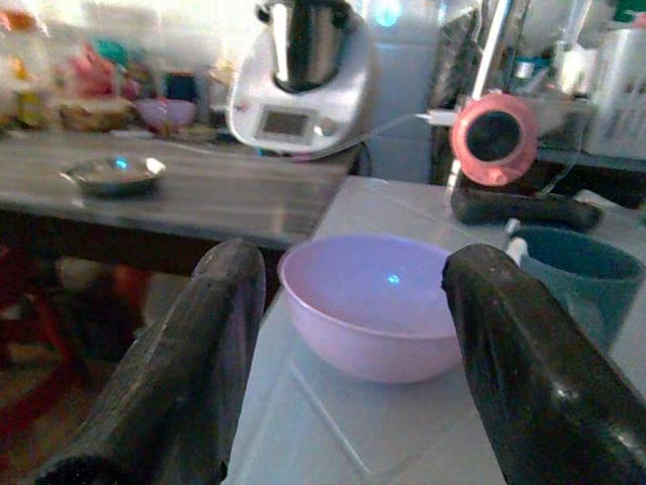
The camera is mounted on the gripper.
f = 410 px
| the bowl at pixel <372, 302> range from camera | 311mm |
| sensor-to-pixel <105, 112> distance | 903mm |
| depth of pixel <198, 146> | 940mm |
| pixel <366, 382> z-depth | 262mm |
